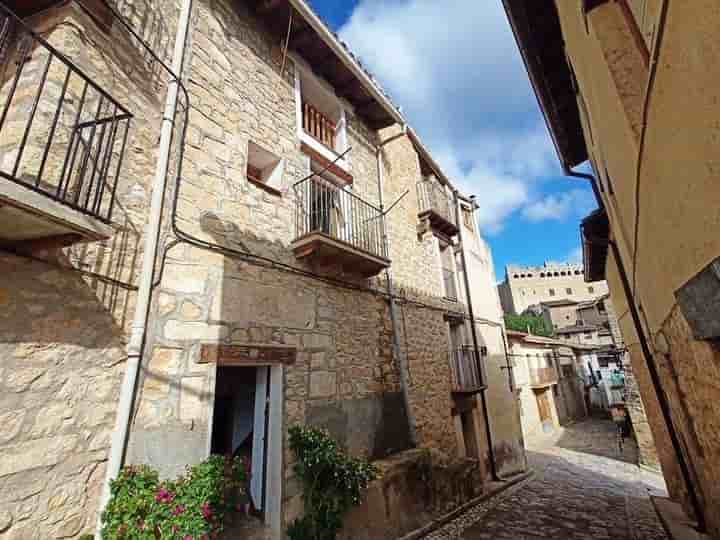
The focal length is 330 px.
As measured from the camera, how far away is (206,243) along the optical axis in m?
3.77

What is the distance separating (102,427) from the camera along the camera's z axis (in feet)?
8.78

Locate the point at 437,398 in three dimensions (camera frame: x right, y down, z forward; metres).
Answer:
(1.72, 2.85, 7.29)

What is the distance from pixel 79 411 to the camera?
8.36 feet

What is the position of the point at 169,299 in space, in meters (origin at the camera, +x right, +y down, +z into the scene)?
(-1.93, 0.30, 3.33)

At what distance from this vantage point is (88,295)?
2738mm

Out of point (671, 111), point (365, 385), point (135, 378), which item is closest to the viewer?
point (671, 111)

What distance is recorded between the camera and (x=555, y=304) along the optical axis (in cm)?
3828

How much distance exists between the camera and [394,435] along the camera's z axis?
18.6 feet

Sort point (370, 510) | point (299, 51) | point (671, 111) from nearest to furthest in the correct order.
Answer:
point (671, 111)
point (370, 510)
point (299, 51)

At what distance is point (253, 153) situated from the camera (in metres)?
5.10

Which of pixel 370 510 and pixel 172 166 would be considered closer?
pixel 172 166

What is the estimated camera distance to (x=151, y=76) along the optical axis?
383 centimetres

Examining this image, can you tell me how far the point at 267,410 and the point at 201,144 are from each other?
3430 millimetres

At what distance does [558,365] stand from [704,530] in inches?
769

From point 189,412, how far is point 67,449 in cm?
93

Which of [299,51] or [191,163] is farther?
[299,51]

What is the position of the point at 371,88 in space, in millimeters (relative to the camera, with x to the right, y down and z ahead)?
(251, -3957, 7168)

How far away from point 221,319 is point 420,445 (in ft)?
15.0

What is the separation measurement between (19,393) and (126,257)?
4.24 feet

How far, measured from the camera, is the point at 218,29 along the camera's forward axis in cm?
494

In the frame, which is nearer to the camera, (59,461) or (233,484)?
(59,461)

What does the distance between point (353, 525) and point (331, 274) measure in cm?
342
